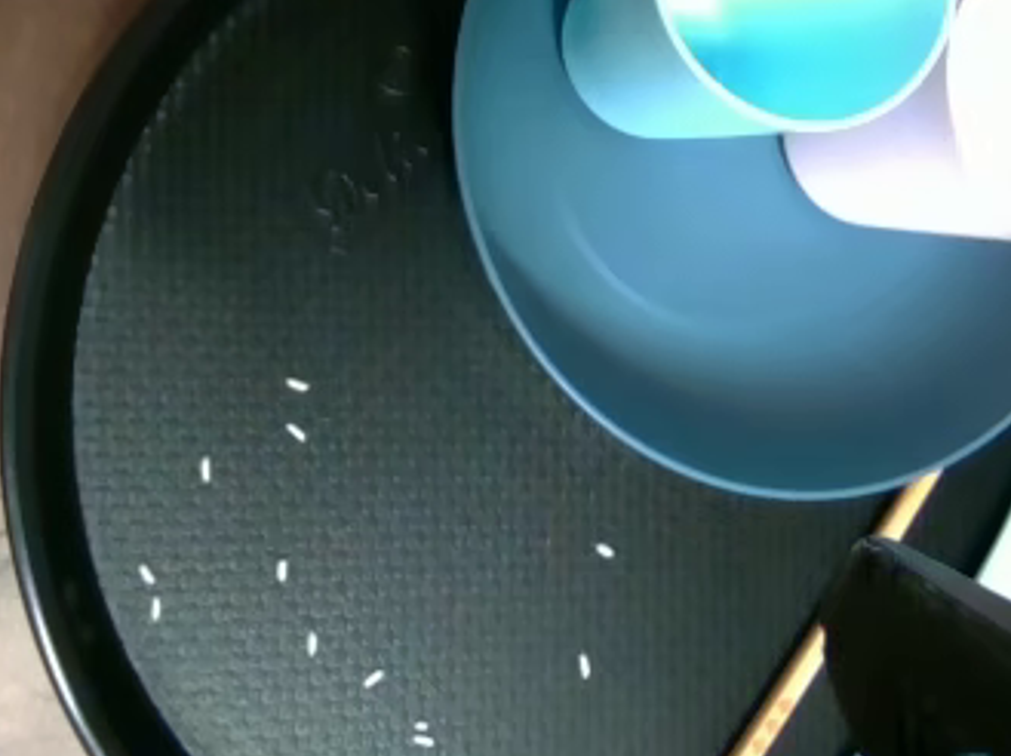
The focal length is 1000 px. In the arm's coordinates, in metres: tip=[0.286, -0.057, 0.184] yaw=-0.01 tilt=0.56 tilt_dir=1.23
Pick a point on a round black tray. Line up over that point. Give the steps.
Round black tray: at (247, 259)
Going straight down, the gripper lands at: (221, 408)
Offset right in the picture ≈ 0.007 m
Offset up in the picture ≈ 0.042 m
Picture right, in the arm's axes = (cos(yaw), sin(yaw)) = (cos(-0.01), sin(-0.01)) = (1.000, -0.010)
Picture up, in the arm's axes = (-sin(yaw), cos(yaw)) = (0.010, 1.000)
Move = offset right × picture right + offset up × picture up = 0.007 × (1.000, -0.010) + 0.042 × (0.010, 1.000) = (0.007, 0.042) m
Goal = tip + move = (0.286, -0.057) + (0.007, 0.042) = (0.293, -0.015) m
Length of the move = √(0.007² + 0.042²) = 0.043 m
Lined up to begin with (within 0.02 m)? 0.043 ≥ 0.02, so no
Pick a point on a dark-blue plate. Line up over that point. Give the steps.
Dark-blue plate: at (800, 351)
Going straight down, the gripper lands at: (221, 408)
Offset right in the picture ≈ 0.174 m
Offset up in the picture ≈ 0.017 m
Picture right, in the arm's axes = (cos(yaw), sin(yaw)) = (cos(-0.01), sin(-0.01)) = (1.000, -0.010)
Picture up, in the arm's axes = (-sin(yaw), cos(yaw)) = (0.010, 1.000)
Move = offset right × picture right + offset up × picture up = 0.174 × (1.000, -0.010) + 0.017 × (0.010, 1.000) = (0.174, 0.015) m
Goal = tip + move = (0.286, -0.057) + (0.174, 0.015) = (0.460, -0.042) m
Length of the move = √(0.174² + 0.015²) = 0.175 m
Lined up to begin with (within 0.02 m)? 0.175 ≥ 0.02, so no
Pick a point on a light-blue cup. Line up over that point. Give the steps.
Light-blue cup: at (760, 13)
Going straight down, the gripper lands at: (221, 408)
Offset right in the picture ≈ 0.138 m
Offset up in the picture ≈ 0.108 m
Picture right, in the arm's axes = (cos(yaw), sin(yaw)) = (cos(-0.01), sin(-0.01)) = (1.000, -0.010)
Picture up, in the arm's axes = (-sin(yaw), cos(yaw)) = (0.010, 1.000)
Move = offset right × picture right + offset up × picture up = 0.138 × (1.000, -0.010) + 0.108 × (0.010, 1.000) = (0.139, 0.107) m
Goal = tip + move = (0.286, -0.057) + (0.139, 0.107) = (0.425, 0.050) m
Length of the move = √(0.139² + 0.107²) = 0.175 m
Lined up to begin with (within 0.02 m)? 0.175 ≥ 0.02, so no
